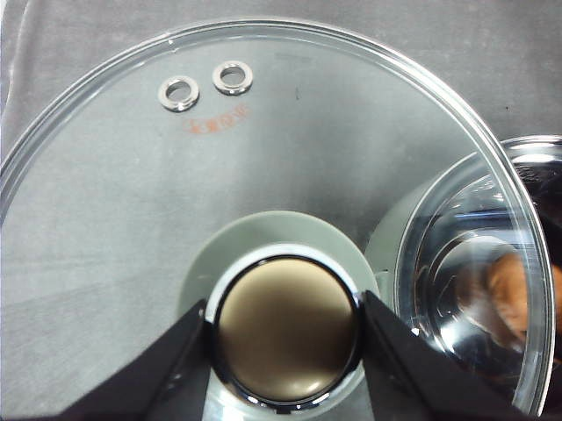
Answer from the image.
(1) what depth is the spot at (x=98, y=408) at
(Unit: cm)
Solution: 7.0 cm.
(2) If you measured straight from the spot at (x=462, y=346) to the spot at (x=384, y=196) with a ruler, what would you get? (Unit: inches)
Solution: 6.4 in.
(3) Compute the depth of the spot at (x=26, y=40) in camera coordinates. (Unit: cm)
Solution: 47.8 cm.
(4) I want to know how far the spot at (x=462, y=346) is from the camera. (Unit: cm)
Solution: 35.5 cm.
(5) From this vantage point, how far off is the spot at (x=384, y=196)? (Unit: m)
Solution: 0.431 m.
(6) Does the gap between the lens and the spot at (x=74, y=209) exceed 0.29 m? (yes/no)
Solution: Yes.
